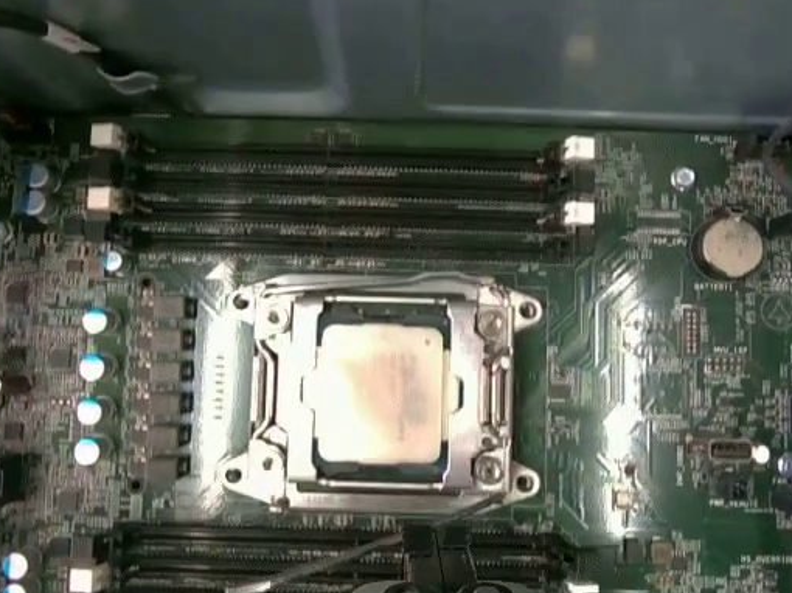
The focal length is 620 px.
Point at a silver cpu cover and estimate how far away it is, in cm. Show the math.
Position in the image: (382, 371)
Edges: (253, 391), (512, 394)
Apparent size = sqrt((512 - 253)^2 + (394 - 391)^2) = 259 px
Actual size ≈ 8.2 cm
Depth = focal length * actual size / apparent size = 620 * 8.2 / 259 = 19.6 cm
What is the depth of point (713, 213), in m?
0.206
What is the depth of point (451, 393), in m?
0.194
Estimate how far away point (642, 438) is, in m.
0.201
